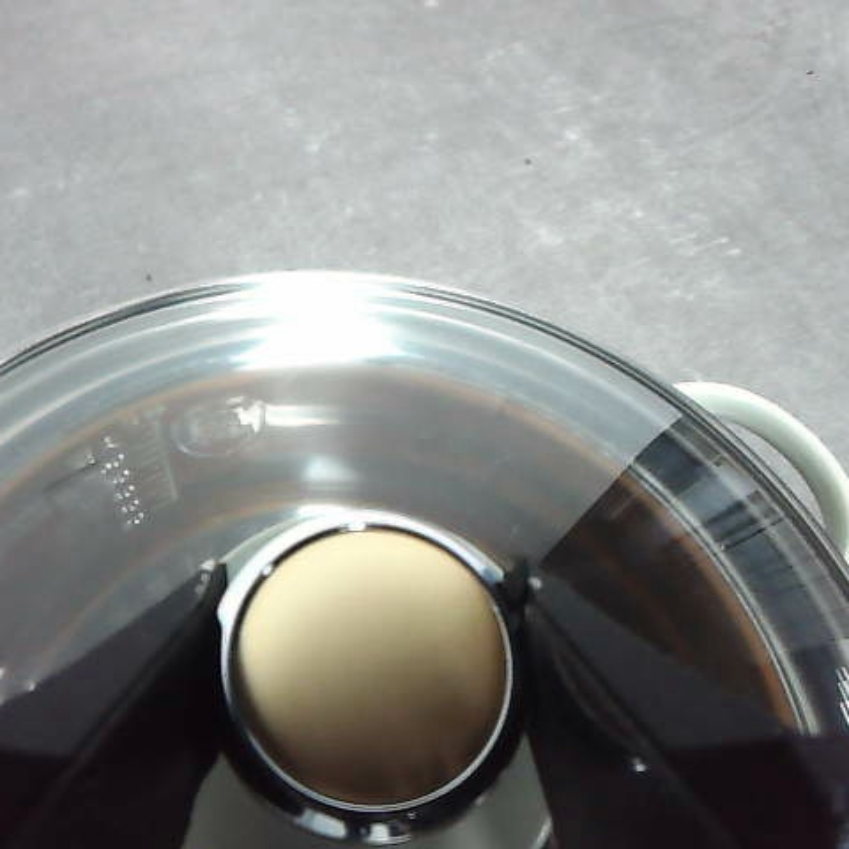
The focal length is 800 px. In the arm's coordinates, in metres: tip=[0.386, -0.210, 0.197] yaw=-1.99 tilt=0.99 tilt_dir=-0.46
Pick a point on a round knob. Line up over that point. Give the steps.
Round knob: at (370, 664)
Where the gripper would land: (366, 588)
Gap right in the picture: about 0.000 m
Gap up in the picture: about -0.019 m
Picture right, in the arm's axes = (cos(yaw), sin(yaw)) = (cos(-1.99), sin(-1.99)) = (-0.407, -0.913)
Picture up, in the arm's axes = (-sin(yaw), cos(yaw)) = (0.913, -0.407)
Move = gap right * picture right + gap up * picture up = 0.000 * (-0.407, -0.913) + (-0.019) * (0.913, -0.407) = (-0.017, 0.008) m
Target = tip + move = (0.386, -0.210) + (-0.017, 0.008) = (0.369, -0.202) m
Length of the move = sqrt((-0.017)^2 + 0.008^2) = 0.019 m
Lined up already (within 0.02 m)? 0.019 < 0.02, so yes
